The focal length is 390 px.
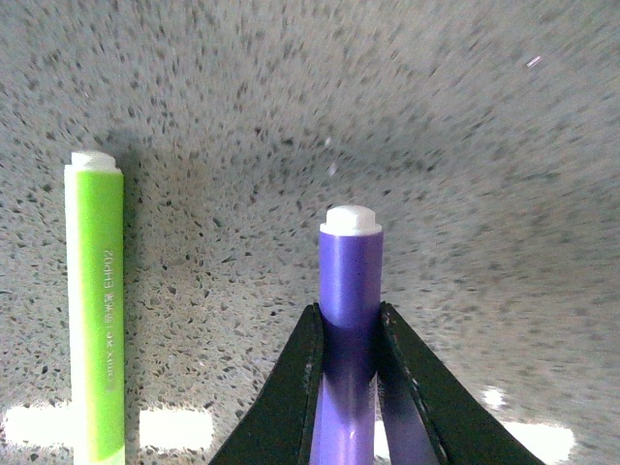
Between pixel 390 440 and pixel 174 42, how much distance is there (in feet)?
0.41

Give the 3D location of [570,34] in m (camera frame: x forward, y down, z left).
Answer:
(0.117, -0.063, -0.080)

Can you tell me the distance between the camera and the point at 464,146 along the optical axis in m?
0.12

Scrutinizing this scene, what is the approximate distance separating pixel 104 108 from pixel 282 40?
0.06m

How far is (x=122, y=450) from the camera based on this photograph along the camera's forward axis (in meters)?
0.13

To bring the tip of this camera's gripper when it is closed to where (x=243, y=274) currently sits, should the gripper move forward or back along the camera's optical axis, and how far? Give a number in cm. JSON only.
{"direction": "forward", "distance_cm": 2.6}

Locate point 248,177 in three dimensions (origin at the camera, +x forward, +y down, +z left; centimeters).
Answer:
(12.4, -1.9, 2.0)

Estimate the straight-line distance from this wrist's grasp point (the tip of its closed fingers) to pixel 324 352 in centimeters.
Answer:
2.4

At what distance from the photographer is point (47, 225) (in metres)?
0.13

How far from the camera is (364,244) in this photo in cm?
8.7

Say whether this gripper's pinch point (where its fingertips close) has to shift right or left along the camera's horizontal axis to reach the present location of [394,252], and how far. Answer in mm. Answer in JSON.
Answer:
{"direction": "right", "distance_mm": 19}

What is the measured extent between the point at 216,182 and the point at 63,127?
52mm

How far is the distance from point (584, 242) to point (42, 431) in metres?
0.19

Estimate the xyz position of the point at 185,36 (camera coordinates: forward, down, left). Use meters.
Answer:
(0.120, -0.063, 0.039)

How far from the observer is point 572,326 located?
12.7 centimetres

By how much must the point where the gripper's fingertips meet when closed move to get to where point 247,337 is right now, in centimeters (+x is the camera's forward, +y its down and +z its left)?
(2.8, 1.2, 3.0)

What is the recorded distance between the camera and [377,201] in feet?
0.41

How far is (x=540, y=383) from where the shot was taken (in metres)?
0.13

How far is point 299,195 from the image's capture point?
12.4 centimetres

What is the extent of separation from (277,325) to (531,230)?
88mm

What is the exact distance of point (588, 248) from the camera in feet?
0.41

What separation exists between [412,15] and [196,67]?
6.9 centimetres
